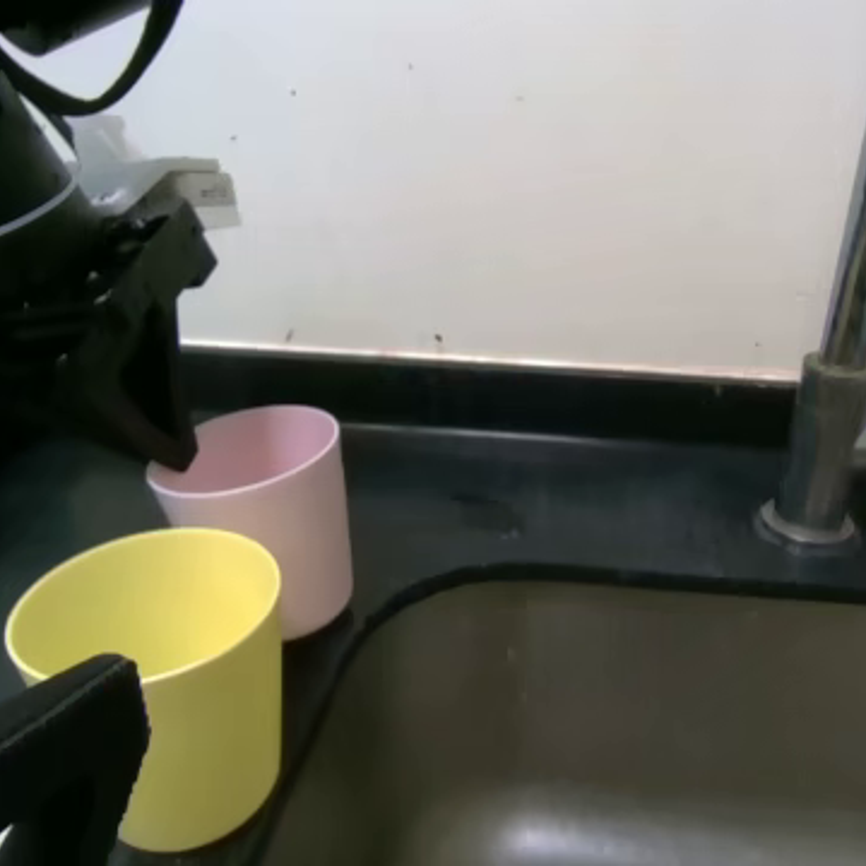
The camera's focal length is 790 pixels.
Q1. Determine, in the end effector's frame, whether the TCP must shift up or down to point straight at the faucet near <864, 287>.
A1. down

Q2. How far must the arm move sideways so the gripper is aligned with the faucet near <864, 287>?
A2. right: 16.0cm

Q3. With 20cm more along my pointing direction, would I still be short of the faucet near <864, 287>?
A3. yep

